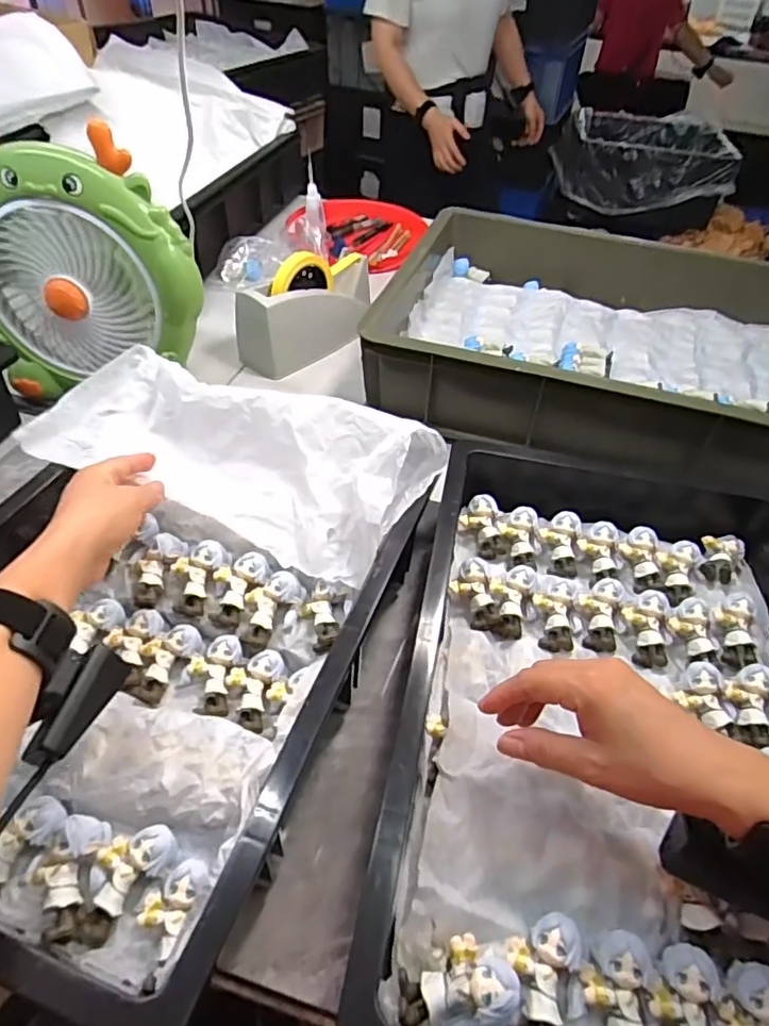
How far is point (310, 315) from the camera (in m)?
0.76
